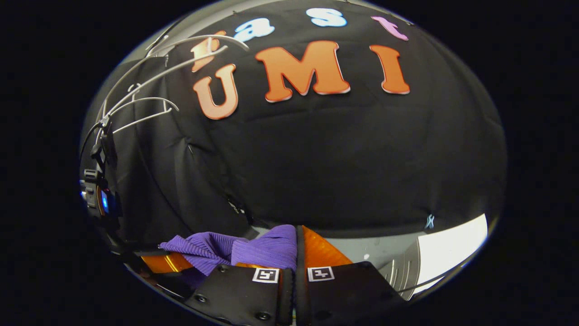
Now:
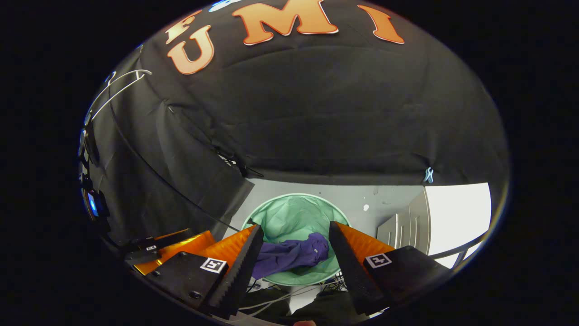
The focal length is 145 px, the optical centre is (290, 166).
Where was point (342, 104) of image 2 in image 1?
[349, 168]
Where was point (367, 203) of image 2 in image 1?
[368, 253]
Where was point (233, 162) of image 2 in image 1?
[242, 211]
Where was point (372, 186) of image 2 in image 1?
[374, 239]
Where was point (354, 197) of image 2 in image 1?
[356, 248]
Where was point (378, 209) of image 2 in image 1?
[378, 257]
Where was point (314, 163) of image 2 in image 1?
[319, 219]
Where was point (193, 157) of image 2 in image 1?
[205, 200]
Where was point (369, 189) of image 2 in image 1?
[371, 240]
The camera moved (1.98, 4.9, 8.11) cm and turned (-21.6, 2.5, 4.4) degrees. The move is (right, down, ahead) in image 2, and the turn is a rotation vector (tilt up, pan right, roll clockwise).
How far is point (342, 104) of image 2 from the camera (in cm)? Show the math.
In image 1: (349, 168)
Lens distortion: too large to triangulate
Depth ≈ 59.0 cm
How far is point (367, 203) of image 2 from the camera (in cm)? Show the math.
In image 1: (368, 253)
Lens distortion: too large to triangulate
Depth ≈ 85.4 cm
